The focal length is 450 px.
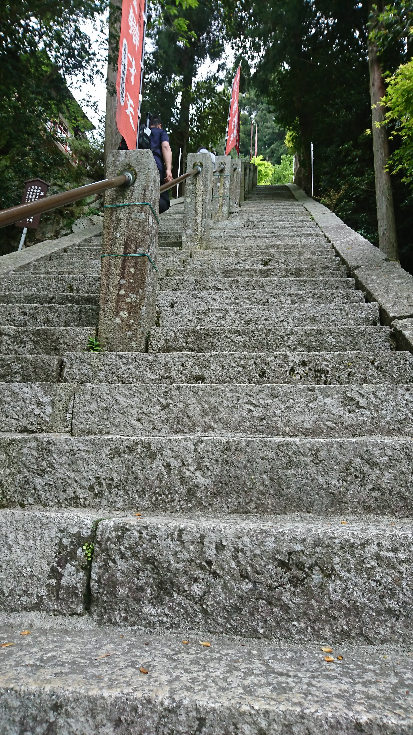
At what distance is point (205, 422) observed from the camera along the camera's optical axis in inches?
80.0

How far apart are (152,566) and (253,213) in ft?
27.9

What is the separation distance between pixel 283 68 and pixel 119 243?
1599 centimetres

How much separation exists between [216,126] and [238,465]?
1843 centimetres

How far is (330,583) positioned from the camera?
1372 mm

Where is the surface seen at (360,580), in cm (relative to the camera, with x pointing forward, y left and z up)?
(137, -47, -65)

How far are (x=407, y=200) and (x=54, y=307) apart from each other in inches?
342

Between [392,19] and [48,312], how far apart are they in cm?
833

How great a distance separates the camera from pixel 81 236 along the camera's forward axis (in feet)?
21.4

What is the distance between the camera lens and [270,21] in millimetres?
13750

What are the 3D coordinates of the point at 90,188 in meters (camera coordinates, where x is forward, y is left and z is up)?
(2.32, 0.60, 0.92)

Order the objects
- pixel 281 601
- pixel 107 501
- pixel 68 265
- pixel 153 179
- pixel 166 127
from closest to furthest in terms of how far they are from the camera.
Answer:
pixel 281 601 → pixel 107 501 → pixel 153 179 → pixel 68 265 → pixel 166 127

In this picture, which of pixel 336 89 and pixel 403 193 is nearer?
pixel 403 193

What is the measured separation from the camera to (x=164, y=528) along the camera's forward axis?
1.47 metres

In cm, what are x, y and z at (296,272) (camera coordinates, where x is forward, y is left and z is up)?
(412, -82, 87)

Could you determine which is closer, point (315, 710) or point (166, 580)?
point (315, 710)

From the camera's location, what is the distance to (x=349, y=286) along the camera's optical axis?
3742 mm

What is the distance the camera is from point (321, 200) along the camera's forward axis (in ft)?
41.9

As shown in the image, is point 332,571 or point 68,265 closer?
point 332,571

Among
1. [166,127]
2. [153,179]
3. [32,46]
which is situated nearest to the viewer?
[153,179]

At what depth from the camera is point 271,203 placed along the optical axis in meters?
11.1

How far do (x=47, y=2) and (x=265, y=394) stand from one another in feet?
35.2

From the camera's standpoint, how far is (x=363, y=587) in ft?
4.47
